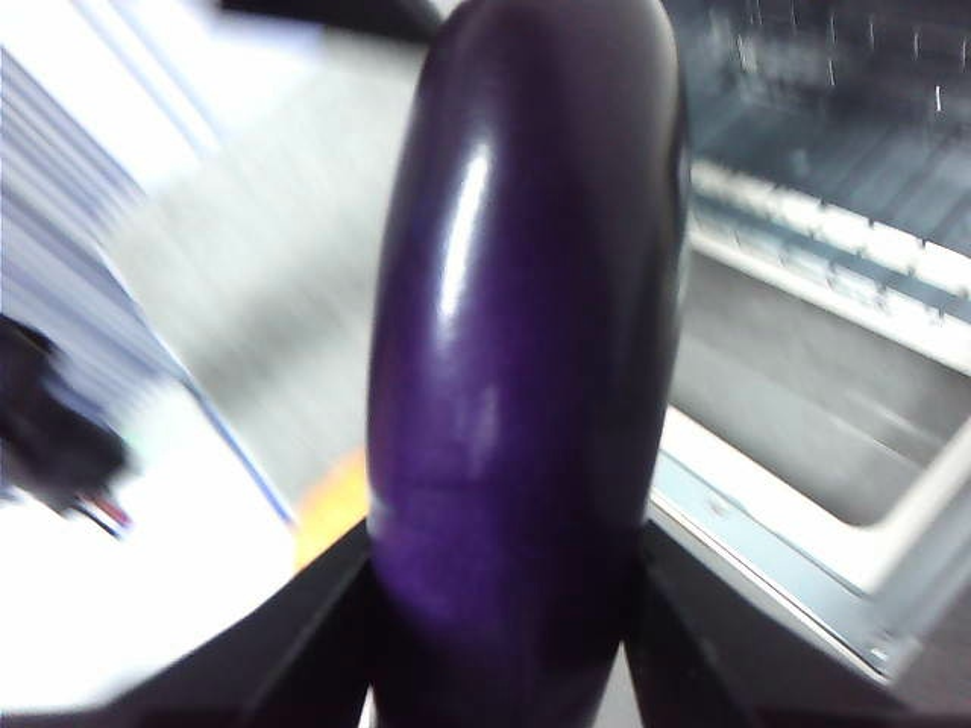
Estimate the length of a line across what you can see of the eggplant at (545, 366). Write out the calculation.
True span: about 3.7 cm
Opposite edges: (372, 349), (667, 378)
Span in pixels = sqrt((667 - 372)^2 + (378 - 349)^2) = 296 px
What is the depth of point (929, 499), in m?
0.304
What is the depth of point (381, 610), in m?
0.097
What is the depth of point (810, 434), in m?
0.337
